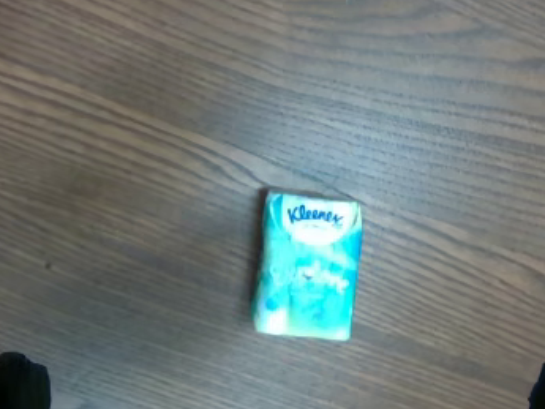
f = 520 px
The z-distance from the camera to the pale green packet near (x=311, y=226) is 10.6 inches.
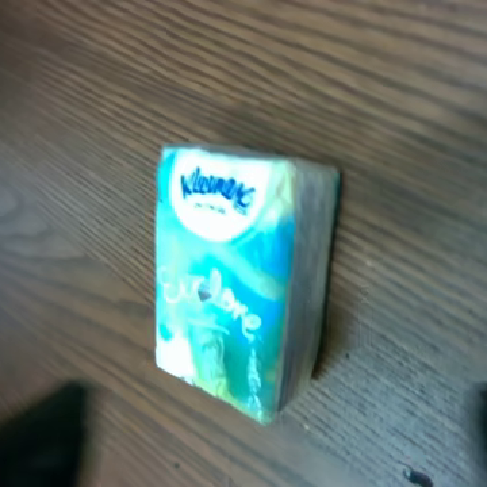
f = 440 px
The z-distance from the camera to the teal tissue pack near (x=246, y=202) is 4.6 inches.
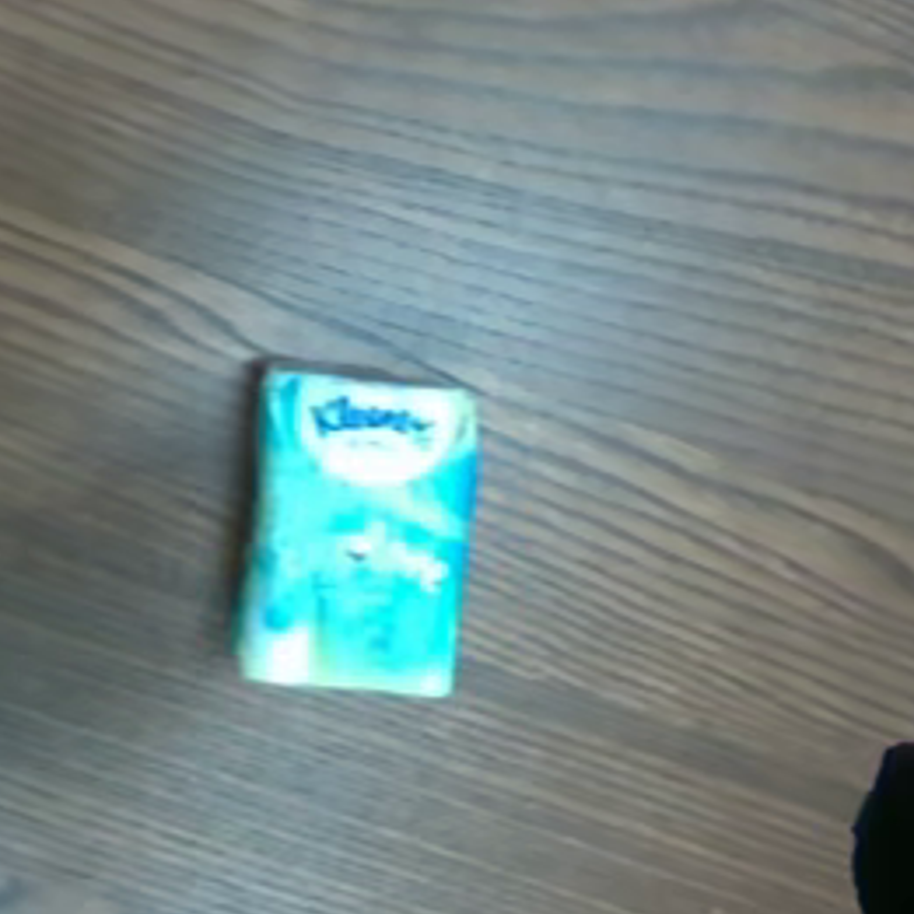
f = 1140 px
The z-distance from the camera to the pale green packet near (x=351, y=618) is 10.6 inches.
